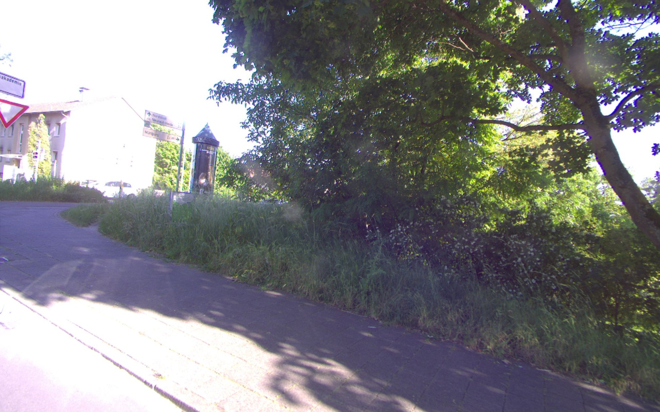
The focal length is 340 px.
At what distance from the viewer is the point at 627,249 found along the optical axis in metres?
5.81

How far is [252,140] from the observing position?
35.7 ft

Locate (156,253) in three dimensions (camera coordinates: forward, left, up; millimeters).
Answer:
(7328, 3778, -793)

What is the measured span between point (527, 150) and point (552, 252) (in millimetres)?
2181

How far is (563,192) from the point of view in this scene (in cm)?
2887

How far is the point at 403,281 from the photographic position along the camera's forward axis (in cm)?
549

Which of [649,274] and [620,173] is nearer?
[649,274]

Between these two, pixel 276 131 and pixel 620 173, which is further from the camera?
pixel 276 131

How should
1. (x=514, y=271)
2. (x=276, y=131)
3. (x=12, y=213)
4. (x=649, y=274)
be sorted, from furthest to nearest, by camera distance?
(x=12, y=213) > (x=276, y=131) > (x=514, y=271) > (x=649, y=274)

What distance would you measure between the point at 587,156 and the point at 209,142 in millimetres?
19857

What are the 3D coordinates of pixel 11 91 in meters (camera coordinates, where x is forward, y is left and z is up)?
(9.39, 8.87, 3.31)

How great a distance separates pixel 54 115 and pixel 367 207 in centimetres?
4050

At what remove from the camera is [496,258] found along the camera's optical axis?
6.82 metres

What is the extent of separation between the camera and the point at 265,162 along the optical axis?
11.0 metres

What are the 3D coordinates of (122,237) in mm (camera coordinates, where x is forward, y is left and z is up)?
(8100, 4979, -506)

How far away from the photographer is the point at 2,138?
39.4 metres

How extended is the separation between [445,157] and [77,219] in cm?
1421

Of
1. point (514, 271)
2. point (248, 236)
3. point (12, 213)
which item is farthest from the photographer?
point (12, 213)

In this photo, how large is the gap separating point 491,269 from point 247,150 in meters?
7.99

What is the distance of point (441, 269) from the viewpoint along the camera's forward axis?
708 cm

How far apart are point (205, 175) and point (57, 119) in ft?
78.7

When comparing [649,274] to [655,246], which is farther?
[655,246]

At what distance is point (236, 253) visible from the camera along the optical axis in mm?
6527
